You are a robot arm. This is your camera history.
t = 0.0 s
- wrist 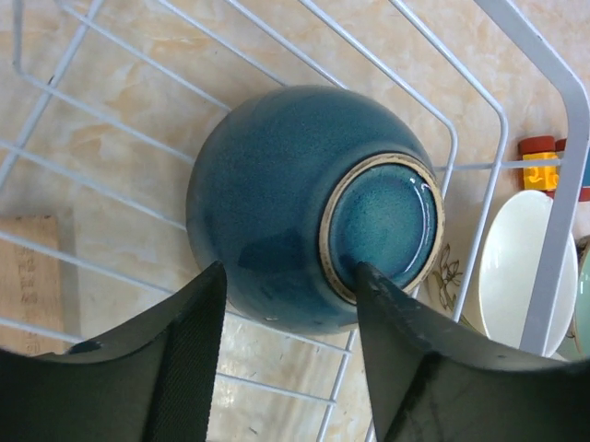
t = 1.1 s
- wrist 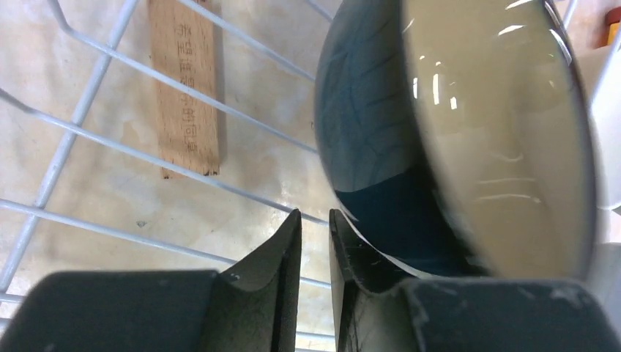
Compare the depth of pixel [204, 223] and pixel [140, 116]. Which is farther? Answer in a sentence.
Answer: Between pixel [204, 223] and pixel [140, 116], the more distant from the lens is pixel [204, 223].
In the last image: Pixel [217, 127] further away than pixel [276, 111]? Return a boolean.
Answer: False
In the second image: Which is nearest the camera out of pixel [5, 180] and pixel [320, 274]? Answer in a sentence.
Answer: Of pixel [320, 274] and pixel [5, 180], the one nearer the lens is pixel [5, 180].
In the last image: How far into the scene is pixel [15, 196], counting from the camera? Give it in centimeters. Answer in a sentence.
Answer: As far as I can tell, pixel [15, 196] is 12 cm from the camera.
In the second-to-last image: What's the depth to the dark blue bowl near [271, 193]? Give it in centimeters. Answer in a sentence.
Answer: The dark blue bowl near [271, 193] is at a depth of 15 cm.
